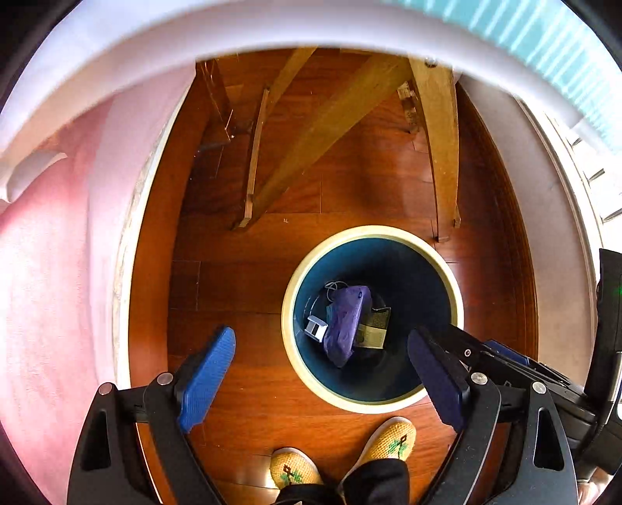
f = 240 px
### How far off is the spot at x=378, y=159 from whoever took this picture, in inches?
23.9 inches

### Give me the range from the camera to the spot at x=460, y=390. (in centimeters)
6.3 centimeters

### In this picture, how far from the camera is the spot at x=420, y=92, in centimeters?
15.4 centimeters

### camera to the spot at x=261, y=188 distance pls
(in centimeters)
34.9 centimeters

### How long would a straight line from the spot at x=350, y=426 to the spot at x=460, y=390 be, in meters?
0.482 meters

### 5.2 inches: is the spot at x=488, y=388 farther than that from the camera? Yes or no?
No

